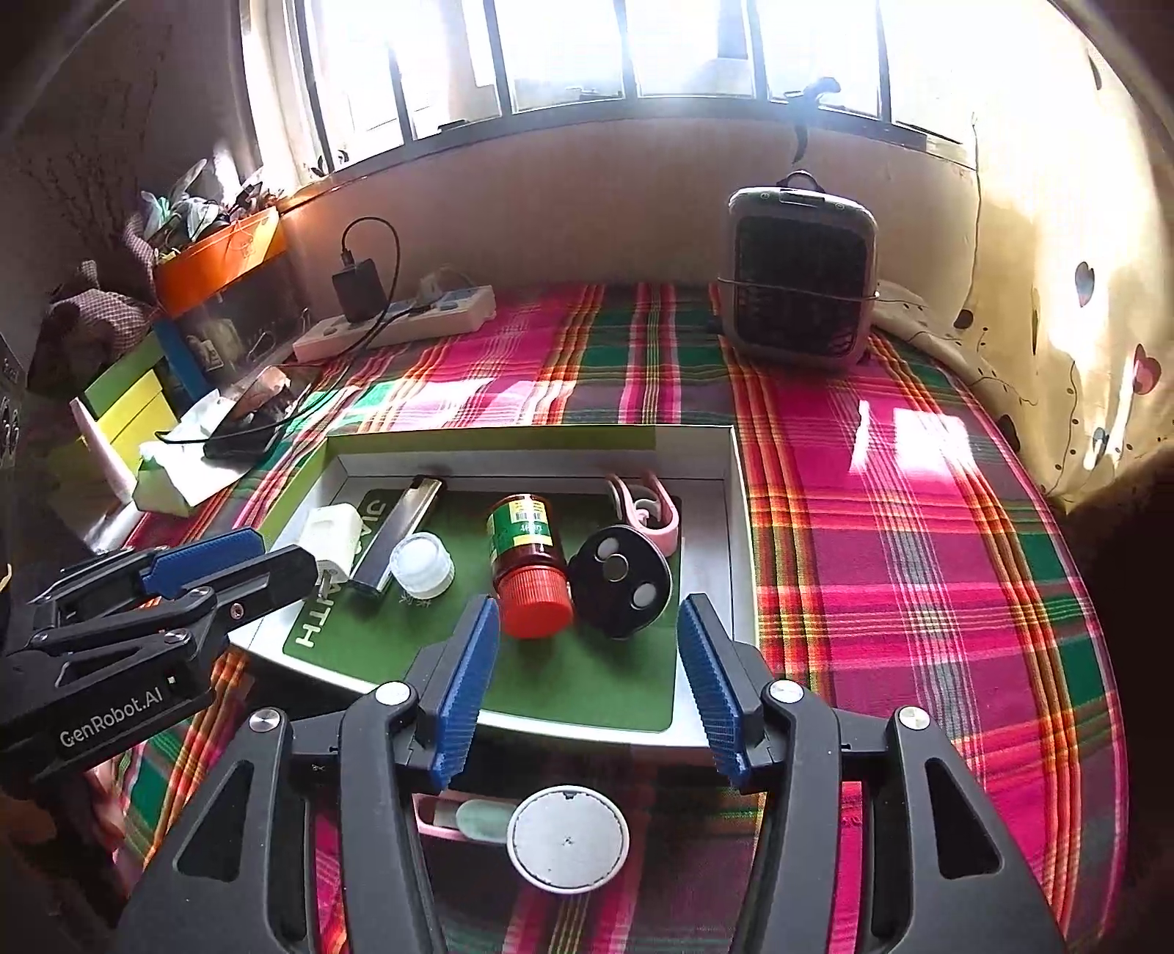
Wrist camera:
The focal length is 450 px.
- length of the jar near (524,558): 0.06 m
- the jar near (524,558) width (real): 0.03 m
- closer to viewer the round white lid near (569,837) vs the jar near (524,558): the round white lid
